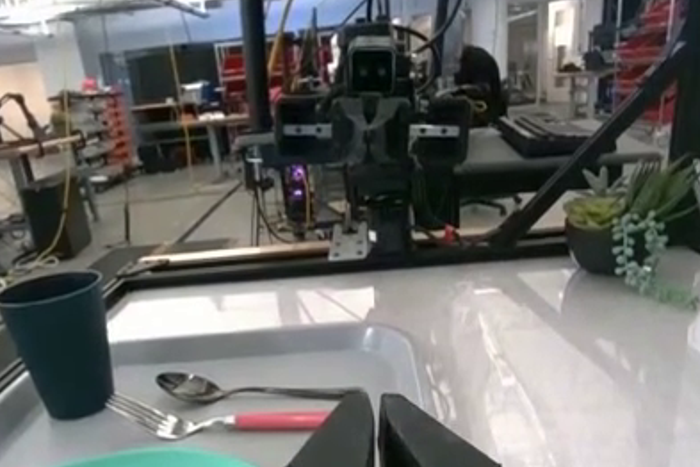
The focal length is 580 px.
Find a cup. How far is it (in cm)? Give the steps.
Pixel: (54, 341)
Opposite edges: (45, 274), (77, 417)
Apparent size = sqrt((77 - 45)**2 + (417 - 274)**2) = 147 px
True size ~ 11.7 cm
Depth = focal length * true size / apparent size = 580 * 11.7 / 147 = 46.2 cm
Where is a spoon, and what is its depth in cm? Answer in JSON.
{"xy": [232, 387], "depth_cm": 46.5}
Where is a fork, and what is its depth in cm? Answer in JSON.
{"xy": [214, 419], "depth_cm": 41.2}
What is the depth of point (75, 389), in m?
0.45
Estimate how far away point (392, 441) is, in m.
0.09
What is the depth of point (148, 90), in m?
4.48
